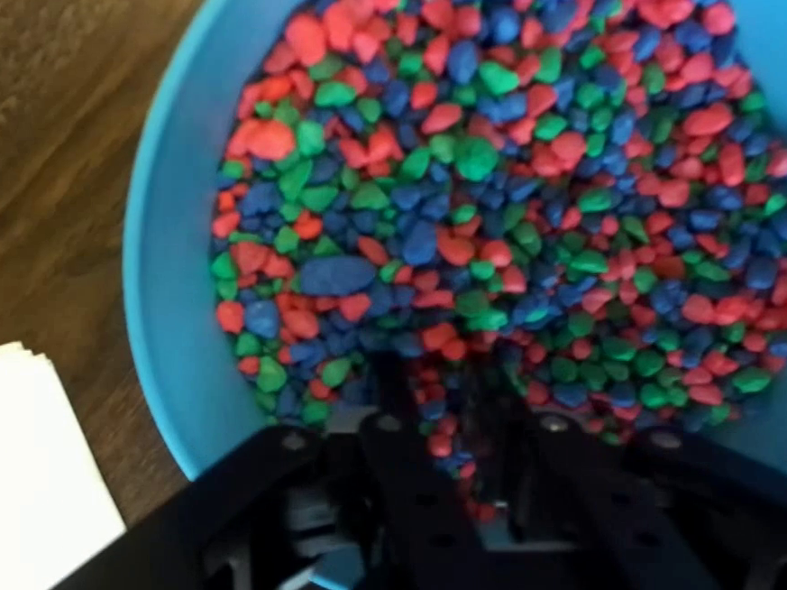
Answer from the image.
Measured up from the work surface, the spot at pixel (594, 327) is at 4 cm.
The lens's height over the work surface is 20 cm.
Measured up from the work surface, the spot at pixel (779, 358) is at 6 cm.
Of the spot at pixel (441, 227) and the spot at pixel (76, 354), the spot at pixel (441, 227) is higher.
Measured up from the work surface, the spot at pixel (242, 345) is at 4 cm.
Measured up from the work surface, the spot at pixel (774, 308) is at 6 cm.
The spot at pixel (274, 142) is 5 cm above the work surface.
